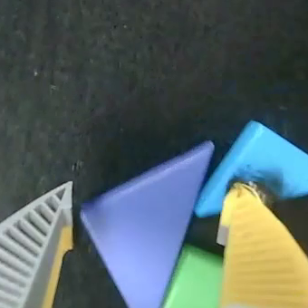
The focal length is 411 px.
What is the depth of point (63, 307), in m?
0.139
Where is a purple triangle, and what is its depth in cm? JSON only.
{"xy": [148, 227], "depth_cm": 12.4}
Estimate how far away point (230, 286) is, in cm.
8.5
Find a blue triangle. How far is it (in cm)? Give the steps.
Pixel: (274, 169)
Edges: (254, 121), (269, 191)
Size in the image = √((269 − 254)² + (191 − 121)²) = 72 px
Actual size ≈ 2.2 cm
Distance from the camera = focal length × actual size ÷ size in the image = 411 × 2.2 ÷ 72 = 12.6 cm
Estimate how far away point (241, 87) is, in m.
0.129
